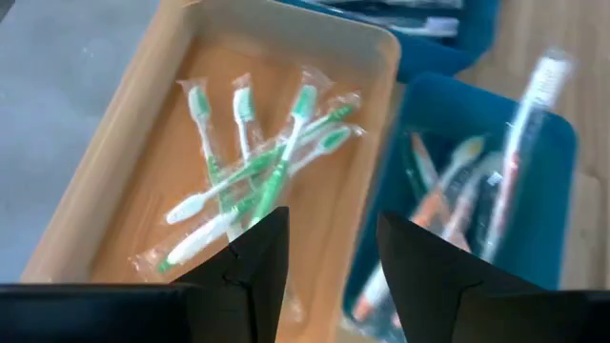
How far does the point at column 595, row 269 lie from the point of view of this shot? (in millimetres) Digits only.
258
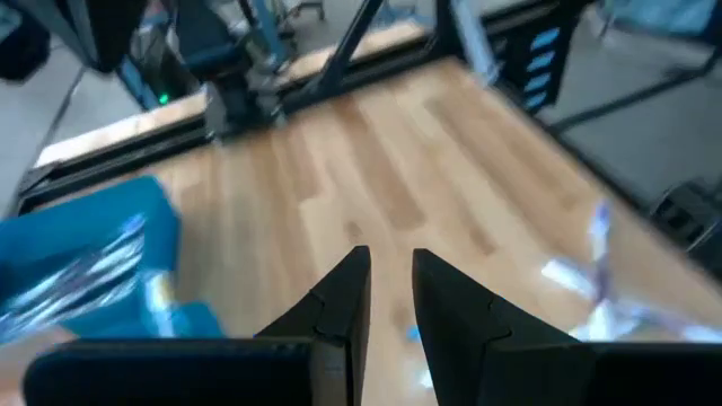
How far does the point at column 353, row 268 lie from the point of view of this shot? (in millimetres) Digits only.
89
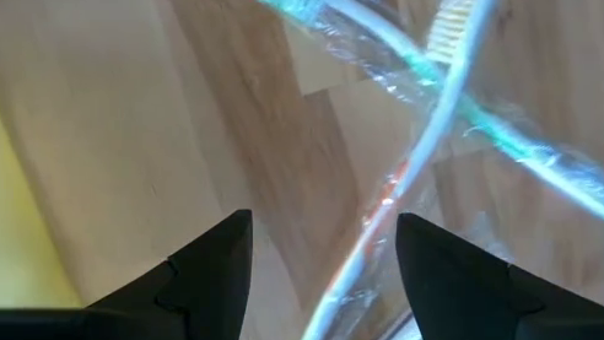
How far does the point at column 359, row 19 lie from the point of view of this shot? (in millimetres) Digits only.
150
